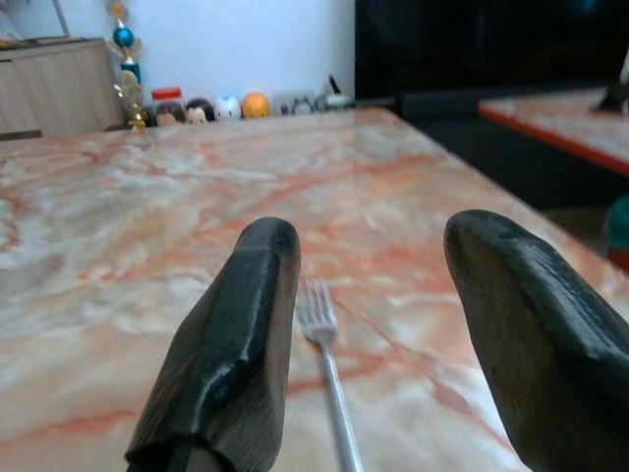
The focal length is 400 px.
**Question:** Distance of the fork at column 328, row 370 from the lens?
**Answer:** 0.252 m.

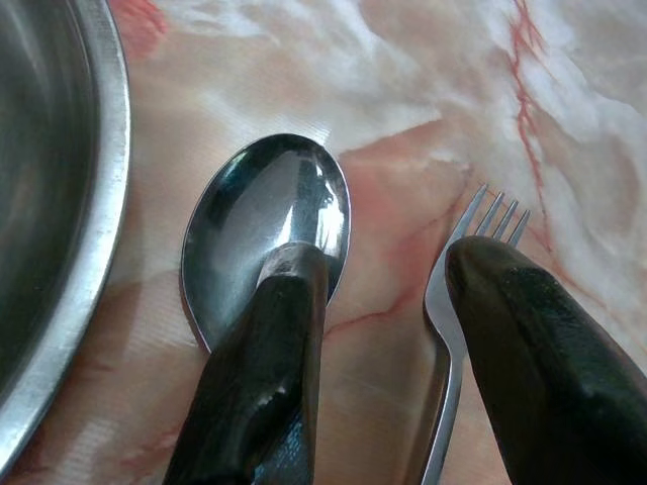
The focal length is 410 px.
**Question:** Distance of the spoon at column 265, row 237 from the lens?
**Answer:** 0.118 m.

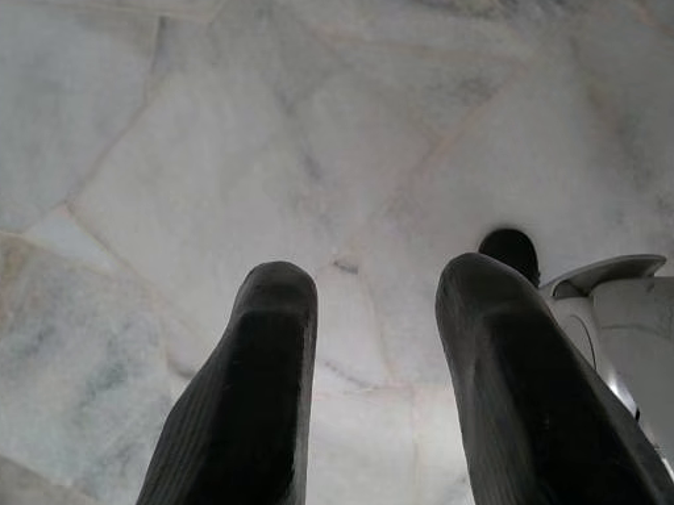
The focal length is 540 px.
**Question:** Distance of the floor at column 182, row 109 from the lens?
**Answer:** 0.687 m.

